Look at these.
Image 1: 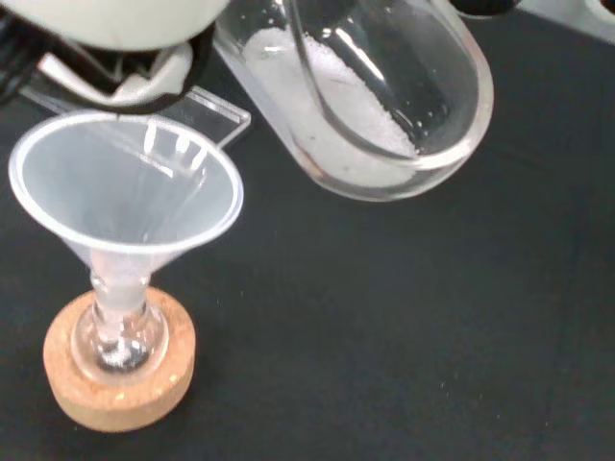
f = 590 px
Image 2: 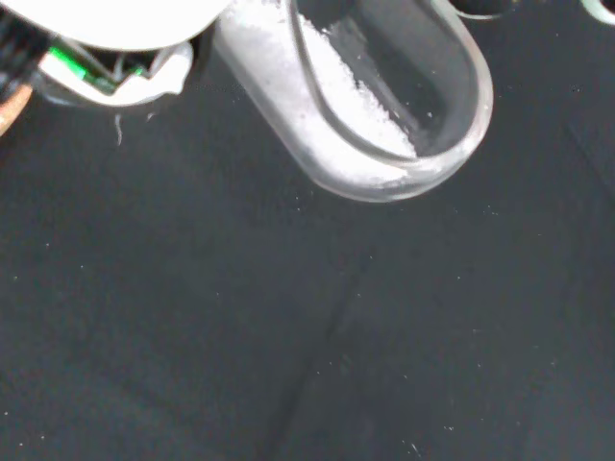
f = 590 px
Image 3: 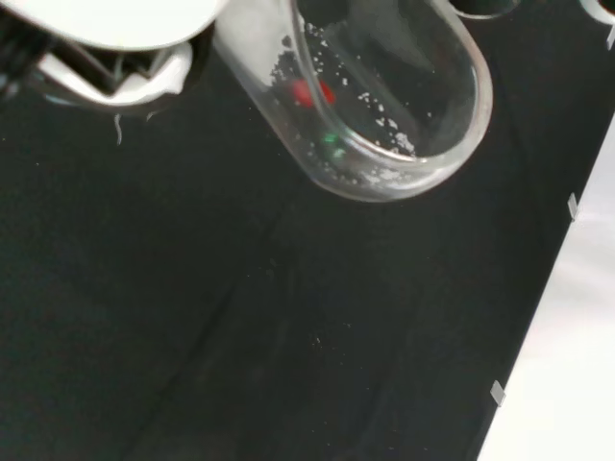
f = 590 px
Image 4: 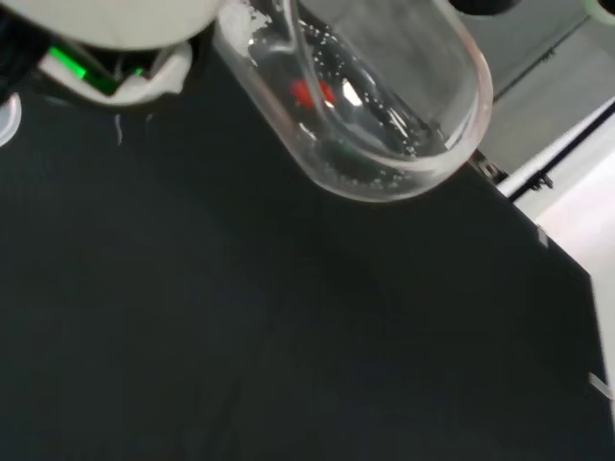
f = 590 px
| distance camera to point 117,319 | 41 cm |
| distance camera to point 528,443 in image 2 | 46 cm |
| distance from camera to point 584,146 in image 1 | 58 cm |
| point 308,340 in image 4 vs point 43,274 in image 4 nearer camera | Point 43,274 in image 4 |
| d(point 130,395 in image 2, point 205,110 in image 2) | 15 cm |
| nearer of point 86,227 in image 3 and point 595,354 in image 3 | Point 86,227 in image 3 |
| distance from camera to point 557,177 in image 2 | 53 cm |
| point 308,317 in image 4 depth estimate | 53 cm |
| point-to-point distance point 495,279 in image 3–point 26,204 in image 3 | 52 cm |
